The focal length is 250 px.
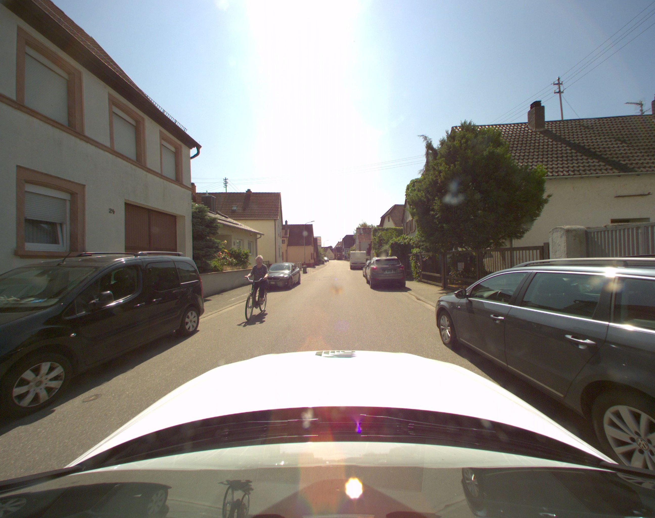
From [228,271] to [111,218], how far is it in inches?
278

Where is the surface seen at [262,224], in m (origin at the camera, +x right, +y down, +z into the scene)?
(-8.50, -3.97, 29.81)

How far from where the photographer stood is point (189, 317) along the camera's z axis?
5.43 m

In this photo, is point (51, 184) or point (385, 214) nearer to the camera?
point (51, 184)

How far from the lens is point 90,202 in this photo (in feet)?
19.9

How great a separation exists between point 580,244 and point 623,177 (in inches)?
342

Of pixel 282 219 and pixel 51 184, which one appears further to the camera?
pixel 282 219

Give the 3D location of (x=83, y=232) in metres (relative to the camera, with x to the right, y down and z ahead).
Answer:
(-5.99, -0.59, 5.90)

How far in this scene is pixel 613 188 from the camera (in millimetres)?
10147

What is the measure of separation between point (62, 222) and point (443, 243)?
1175cm

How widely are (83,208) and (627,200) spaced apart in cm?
1870

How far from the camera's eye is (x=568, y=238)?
5.34 meters

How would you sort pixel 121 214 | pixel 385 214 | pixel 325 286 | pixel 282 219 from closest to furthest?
pixel 121 214
pixel 325 286
pixel 282 219
pixel 385 214

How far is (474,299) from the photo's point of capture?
3551 mm

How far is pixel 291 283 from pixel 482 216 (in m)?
10.0

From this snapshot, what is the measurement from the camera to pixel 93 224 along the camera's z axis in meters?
6.13

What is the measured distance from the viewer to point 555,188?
10.3 meters

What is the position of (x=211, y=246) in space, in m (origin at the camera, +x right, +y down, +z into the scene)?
(-5.61, -0.52, 11.36)

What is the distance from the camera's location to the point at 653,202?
1004 centimetres

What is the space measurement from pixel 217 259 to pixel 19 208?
836 centimetres

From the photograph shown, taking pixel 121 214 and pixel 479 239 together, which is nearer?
pixel 121 214

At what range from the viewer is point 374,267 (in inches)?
508

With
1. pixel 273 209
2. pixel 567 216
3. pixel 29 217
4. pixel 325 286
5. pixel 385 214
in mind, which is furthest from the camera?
pixel 385 214
